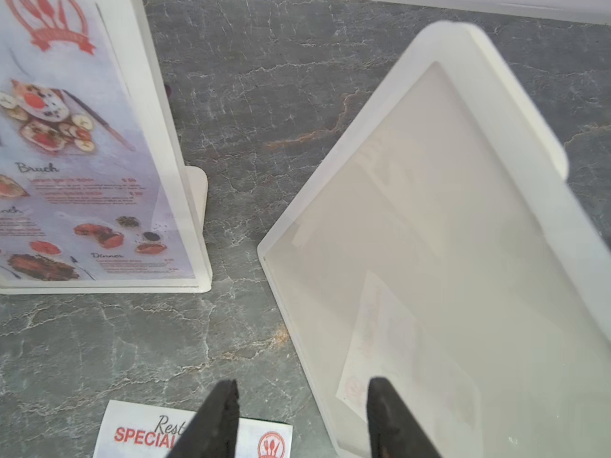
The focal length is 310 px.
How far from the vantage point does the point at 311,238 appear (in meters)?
0.194

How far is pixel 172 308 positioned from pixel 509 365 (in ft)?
0.767

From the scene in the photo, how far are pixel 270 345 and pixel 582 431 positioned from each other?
0.663 feet

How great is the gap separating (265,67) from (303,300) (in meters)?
0.242

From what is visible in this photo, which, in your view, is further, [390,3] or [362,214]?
[390,3]

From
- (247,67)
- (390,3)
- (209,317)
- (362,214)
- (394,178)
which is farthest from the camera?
(390,3)

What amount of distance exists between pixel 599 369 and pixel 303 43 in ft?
1.184

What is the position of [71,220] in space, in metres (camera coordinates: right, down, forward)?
(-0.133, -0.005, 0.173)

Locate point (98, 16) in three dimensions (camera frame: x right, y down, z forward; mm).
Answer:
(-63, -60, 92)

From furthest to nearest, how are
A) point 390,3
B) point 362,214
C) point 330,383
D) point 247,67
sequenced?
1. point 390,3
2. point 247,67
3. point 330,383
4. point 362,214

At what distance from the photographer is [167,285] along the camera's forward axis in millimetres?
248

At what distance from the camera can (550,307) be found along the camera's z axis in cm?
9.5

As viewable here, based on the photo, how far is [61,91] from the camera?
11.0 cm

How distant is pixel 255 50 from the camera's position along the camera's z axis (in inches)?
13.38

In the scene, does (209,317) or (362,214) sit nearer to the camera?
(362,214)

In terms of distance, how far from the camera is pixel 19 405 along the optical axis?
22.6 cm

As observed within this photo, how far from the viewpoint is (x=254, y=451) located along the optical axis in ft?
0.790

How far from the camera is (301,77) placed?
1.114 feet

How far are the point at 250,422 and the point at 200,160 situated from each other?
0.216 metres

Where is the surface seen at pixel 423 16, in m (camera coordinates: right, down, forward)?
(0.148, -0.251, 0.394)

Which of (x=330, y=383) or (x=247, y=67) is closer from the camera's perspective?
(x=330, y=383)

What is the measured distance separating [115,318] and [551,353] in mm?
276

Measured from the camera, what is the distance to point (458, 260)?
0.116 meters
